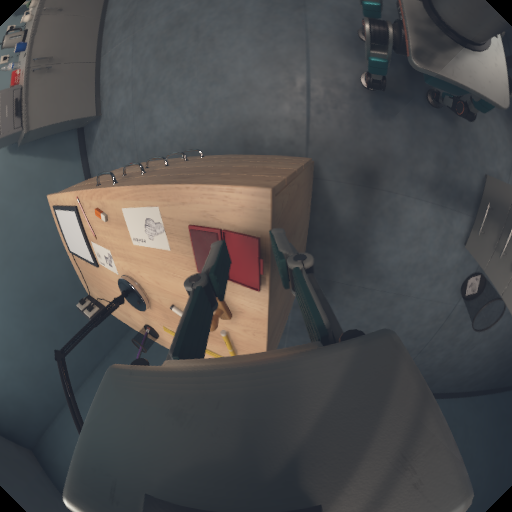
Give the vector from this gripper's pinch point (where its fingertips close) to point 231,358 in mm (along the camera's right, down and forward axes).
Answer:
(-3, 32, -114)

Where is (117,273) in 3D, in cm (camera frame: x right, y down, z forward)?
(-49.8, 6.3, 62.9)

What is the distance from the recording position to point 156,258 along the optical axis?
0.479 m

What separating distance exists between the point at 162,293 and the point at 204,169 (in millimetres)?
379

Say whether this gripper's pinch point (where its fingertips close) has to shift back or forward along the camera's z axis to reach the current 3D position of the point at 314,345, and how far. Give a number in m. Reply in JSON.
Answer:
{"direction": "back", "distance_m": 0.116}

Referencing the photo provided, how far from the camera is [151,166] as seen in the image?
2.618 feet

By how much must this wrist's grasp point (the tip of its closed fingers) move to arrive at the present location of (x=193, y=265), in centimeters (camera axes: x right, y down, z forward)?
(-13.1, 2.1, 26.5)

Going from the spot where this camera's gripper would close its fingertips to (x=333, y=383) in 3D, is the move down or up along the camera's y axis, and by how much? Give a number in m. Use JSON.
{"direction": "down", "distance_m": 0.029}

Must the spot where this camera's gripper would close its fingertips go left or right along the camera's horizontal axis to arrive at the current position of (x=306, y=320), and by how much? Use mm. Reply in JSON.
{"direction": "right", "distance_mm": 31}

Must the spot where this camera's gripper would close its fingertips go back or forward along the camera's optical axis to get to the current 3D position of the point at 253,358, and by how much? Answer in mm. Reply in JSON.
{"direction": "back", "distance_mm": 116}

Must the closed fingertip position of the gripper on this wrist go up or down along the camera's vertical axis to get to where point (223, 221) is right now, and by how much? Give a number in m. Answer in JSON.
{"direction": "up", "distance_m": 0.059}

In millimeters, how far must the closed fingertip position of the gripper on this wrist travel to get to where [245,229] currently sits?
174

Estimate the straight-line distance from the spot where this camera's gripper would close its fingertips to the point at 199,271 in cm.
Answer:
27.6

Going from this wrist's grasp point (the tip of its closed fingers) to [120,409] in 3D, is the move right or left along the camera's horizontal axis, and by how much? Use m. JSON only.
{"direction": "left", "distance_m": 0.033}

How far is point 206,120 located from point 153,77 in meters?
0.568

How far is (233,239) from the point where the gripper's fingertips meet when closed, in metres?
0.185

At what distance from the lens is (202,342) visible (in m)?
0.105

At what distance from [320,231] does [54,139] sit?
2386mm

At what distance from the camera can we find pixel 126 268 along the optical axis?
1.896 feet

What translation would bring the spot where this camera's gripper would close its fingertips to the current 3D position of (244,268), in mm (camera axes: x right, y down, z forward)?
(-16, 23, 201)
